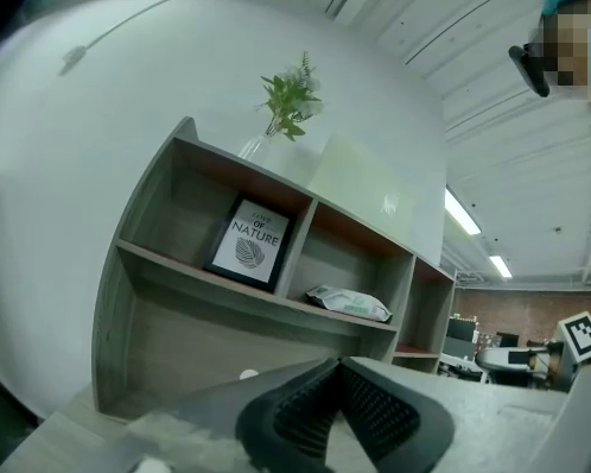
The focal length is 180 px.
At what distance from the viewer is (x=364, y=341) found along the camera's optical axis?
44.1 cm

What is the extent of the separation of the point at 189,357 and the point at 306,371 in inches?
16.43

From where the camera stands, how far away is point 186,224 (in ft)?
1.333

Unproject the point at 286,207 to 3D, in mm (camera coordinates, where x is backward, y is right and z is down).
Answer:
(-445, -22, -71)

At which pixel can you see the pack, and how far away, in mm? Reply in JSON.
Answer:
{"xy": [350, 304], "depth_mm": 354}

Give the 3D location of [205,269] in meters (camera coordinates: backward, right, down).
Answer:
(-0.359, -0.186, 0.062)

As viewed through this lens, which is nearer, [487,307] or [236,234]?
[236,234]

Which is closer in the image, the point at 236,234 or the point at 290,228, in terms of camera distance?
the point at 236,234

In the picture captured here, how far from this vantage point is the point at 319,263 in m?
0.474

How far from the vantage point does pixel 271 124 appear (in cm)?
42.7

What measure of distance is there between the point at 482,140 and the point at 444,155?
1.030m

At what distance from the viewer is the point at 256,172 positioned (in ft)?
1.148

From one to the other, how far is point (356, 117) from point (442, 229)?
0.643 metres

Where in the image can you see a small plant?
(292, 96)

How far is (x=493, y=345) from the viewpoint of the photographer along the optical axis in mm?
1117

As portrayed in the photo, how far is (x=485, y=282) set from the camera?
10.019 ft

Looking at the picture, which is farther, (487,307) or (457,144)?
(487,307)

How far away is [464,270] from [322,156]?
4941mm

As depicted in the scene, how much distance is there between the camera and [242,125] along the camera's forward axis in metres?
0.506
